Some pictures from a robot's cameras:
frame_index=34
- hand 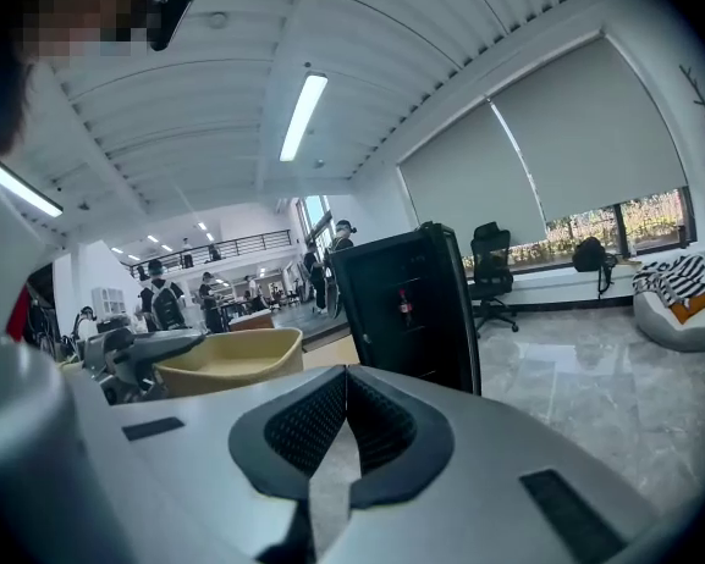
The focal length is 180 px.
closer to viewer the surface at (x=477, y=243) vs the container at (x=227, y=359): the container at (x=227, y=359)
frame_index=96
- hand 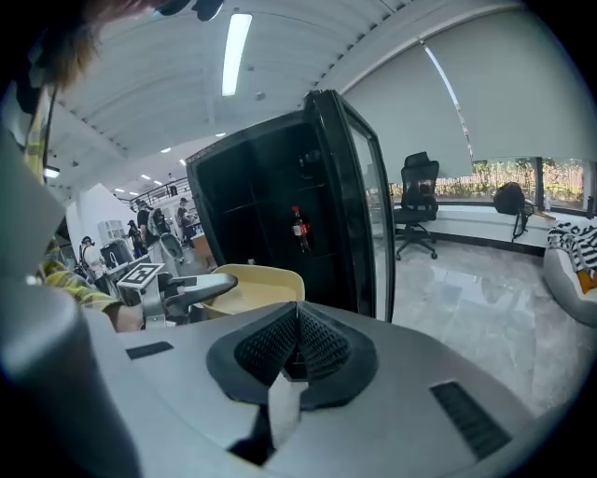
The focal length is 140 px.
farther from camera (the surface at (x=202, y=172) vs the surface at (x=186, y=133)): the surface at (x=186, y=133)
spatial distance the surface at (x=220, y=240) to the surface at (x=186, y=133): 3.03m
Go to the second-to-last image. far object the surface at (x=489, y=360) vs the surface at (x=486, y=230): the surface at (x=486, y=230)
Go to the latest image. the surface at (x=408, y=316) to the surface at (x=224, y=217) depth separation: 0.32m
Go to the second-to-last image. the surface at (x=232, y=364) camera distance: 0.21m
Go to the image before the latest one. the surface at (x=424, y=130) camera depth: 1.80m
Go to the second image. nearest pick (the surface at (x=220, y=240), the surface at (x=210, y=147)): the surface at (x=210, y=147)
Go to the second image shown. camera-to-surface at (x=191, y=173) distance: 0.28m
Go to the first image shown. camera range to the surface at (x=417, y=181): 2.29m
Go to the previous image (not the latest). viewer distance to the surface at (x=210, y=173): 1.87m
